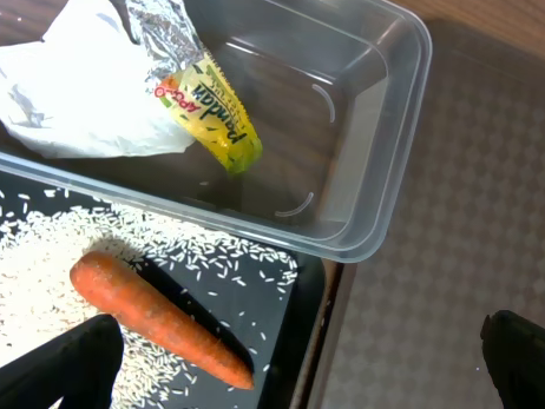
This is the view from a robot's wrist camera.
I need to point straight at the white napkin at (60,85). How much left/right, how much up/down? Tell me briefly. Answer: Just 14.8 centimetres to the left and 3.2 centimetres up.
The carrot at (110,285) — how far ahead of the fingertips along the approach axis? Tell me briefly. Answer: About 10.4 centimetres along the axis.
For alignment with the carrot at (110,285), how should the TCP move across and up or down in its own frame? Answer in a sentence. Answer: In gripper coordinates, pointing the fingers straight at the carrot at (110,285) calls for a shift of 11.1 centimetres to the left and 7.0 centimetres down.
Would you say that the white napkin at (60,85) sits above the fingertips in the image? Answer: Yes.
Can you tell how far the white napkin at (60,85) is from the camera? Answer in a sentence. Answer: The white napkin at (60,85) sits about 23.2 centimetres away.
